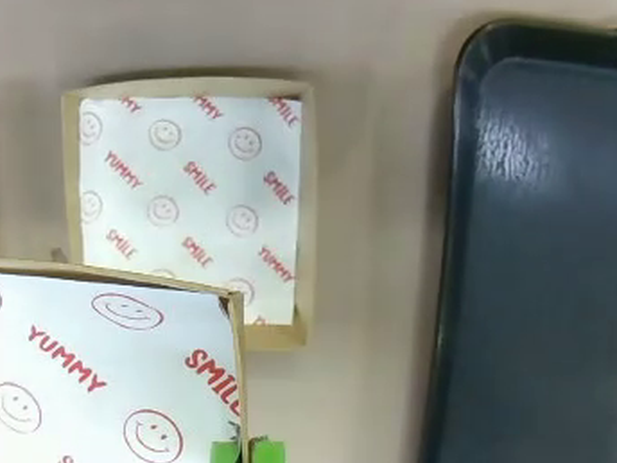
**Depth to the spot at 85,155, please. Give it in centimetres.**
Around 35.5 cm.

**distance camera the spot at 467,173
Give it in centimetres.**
Around 34.6 cm.

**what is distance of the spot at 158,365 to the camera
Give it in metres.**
Around 0.138 m.

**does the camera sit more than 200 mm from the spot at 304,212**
Yes.

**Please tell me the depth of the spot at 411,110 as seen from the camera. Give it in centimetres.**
Around 34.6 cm.

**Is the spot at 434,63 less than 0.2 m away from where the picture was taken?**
No.

